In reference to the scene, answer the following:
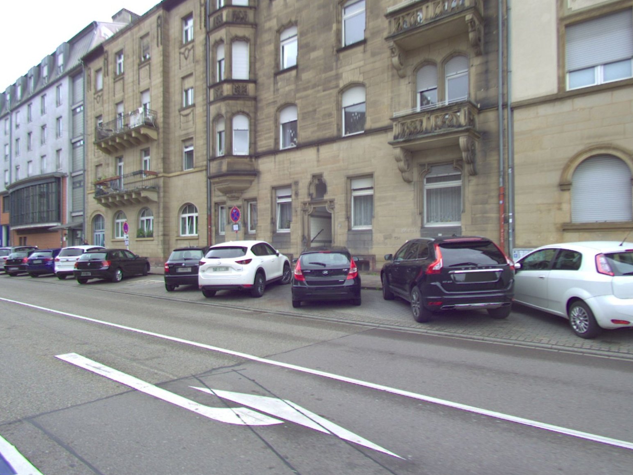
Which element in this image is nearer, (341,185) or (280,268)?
(280,268)

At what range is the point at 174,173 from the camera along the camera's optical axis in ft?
79.1

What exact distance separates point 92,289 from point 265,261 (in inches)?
312

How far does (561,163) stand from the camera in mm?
12147

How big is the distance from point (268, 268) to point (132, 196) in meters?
16.1

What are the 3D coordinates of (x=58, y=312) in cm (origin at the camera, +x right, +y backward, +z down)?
(-641, -998, 180)

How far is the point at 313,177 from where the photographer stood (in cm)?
1785

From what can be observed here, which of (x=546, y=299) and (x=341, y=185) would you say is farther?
(x=341, y=185)

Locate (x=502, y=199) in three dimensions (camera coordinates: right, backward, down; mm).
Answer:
(5796, -12997, -1146)

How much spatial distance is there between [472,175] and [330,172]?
5.84 meters

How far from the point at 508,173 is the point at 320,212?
836 cm

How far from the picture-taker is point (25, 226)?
36891 millimetres

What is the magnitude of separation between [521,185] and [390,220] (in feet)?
14.7

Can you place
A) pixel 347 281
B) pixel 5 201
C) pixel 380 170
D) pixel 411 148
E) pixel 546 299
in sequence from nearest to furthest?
pixel 546 299
pixel 347 281
pixel 411 148
pixel 380 170
pixel 5 201

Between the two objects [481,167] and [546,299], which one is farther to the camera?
[481,167]

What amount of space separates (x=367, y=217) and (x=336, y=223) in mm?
1261

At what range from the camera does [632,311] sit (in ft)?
20.4

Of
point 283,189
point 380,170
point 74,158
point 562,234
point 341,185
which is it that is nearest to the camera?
point 562,234

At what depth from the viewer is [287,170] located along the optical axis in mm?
18587

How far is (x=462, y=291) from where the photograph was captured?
25.1 ft

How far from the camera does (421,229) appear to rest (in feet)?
48.3

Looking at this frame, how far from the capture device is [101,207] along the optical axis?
2780cm

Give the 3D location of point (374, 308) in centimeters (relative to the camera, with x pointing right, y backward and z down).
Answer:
(143, -1019, 169)
